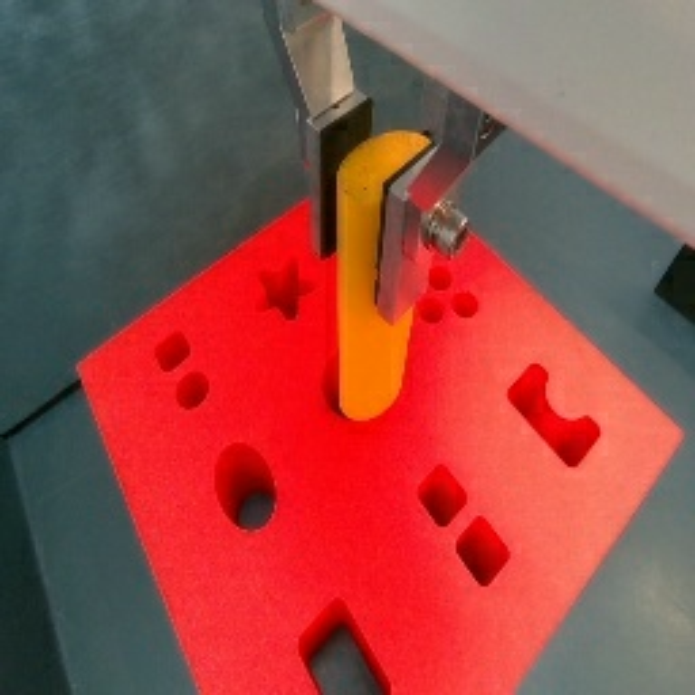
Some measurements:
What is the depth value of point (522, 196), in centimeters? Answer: 36.0
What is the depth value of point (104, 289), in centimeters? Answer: 29.1
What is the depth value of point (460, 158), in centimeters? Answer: 10.0
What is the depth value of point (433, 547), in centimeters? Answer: 18.9
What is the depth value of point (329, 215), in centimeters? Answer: 14.2
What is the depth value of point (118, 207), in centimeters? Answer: 29.0
